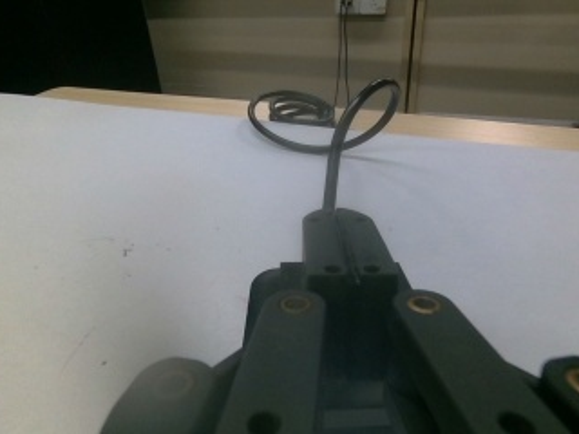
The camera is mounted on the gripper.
1. Does the gap between the lens and the point at (111,357) exceed 10 cm?
1: Yes
2: No
1
2. Distance from camera: which is greater, the point at (145,141) or the point at (189,109)?
1: the point at (145,141)
2: the point at (189,109)
2
3. Work out how far the point at (444,326) is from the camera's viewpoint.
1: 3.2 cm
2: 4.7 cm
3: 2.2 cm
4: 6.8 cm
4
